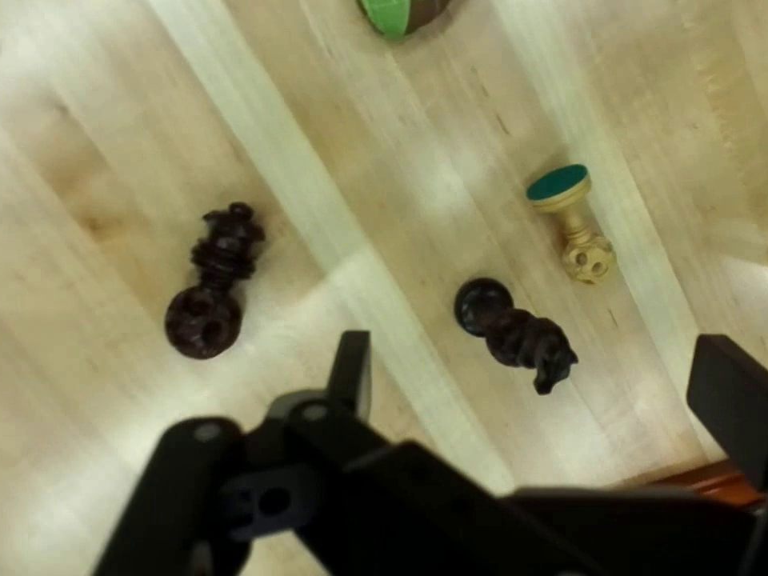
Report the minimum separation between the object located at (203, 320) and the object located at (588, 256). ~12 centimeters
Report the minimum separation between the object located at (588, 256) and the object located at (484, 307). ~3 centimeters
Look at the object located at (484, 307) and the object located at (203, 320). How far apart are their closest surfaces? ~10 centimeters
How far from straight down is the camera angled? ~15°
